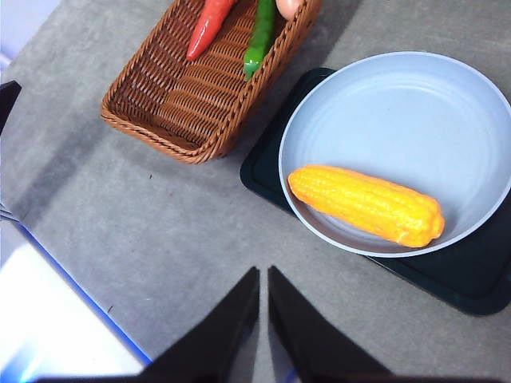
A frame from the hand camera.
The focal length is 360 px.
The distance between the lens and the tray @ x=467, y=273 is 0.283m.
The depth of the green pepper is 0.421m.
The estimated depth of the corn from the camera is 0.278m.
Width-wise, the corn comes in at 0.043m.
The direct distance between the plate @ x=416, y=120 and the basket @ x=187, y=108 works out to 0.271m.
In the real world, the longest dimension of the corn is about 0.135m.
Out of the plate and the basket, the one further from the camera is the basket.
